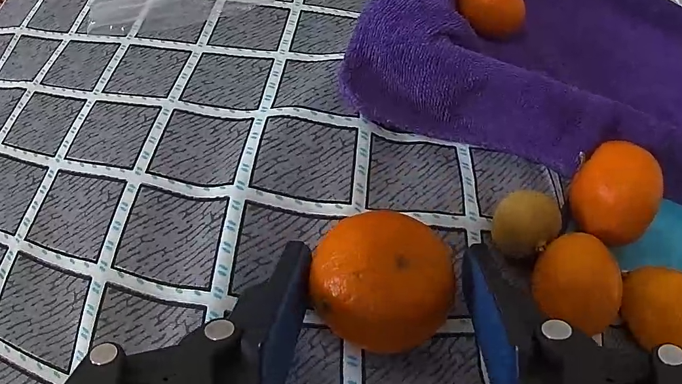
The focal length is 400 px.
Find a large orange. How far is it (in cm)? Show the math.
Location: (380, 270)
Edge pixels: (316, 248), (447, 313)
Size in the image = √((447 - 316)² + (313 - 248)²) = 146 px
Real size ≈ 3.8 cm
Distance = focal length · real size / size in the image = 400 · 3.8 / 146 = 10.4 cm
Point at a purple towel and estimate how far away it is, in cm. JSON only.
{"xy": [606, 60], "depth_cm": 23.8}
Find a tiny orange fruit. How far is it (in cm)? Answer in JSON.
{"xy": [493, 7], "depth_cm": 20.0}
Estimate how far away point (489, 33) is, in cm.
21.1
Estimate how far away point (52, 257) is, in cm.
10.1
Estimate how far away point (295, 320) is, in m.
0.09
